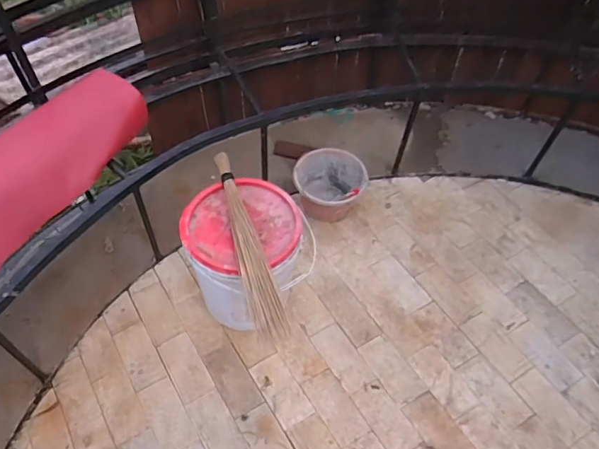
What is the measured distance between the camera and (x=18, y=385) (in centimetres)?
127.3

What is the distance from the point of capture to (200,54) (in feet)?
5.83

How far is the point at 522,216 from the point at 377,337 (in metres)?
0.81

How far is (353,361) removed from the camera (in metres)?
1.43

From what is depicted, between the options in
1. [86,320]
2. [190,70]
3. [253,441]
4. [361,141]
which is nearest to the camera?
[253,441]

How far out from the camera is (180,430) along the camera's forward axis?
50.01 inches

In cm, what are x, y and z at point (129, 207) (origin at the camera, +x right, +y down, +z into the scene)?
(-62.1, -6.2, 170.5)

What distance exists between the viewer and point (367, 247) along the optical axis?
1.72m

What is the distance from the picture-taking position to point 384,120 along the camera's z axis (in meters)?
2.17

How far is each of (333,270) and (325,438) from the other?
0.54 m

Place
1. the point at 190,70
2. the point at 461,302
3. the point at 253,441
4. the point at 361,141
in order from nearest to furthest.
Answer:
the point at 253,441
the point at 461,302
the point at 190,70
the point at 361,141

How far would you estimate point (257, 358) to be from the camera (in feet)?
4.65

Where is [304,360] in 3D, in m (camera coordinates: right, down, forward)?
(0.013, 0.410, 1.433)

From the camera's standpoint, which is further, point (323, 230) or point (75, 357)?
point (323, 230)

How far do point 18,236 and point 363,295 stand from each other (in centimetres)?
103.7

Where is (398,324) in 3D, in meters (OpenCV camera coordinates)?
(0.305, 0.313, 1.528)

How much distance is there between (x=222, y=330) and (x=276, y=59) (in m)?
1.14

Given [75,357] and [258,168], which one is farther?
[258,168]

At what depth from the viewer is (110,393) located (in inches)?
51.93

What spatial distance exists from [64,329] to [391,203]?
1234 mm

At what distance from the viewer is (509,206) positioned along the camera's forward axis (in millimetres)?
1921

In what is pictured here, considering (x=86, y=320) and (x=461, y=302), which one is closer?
(x=86, y=320)

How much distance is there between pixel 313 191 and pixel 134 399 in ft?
3.20
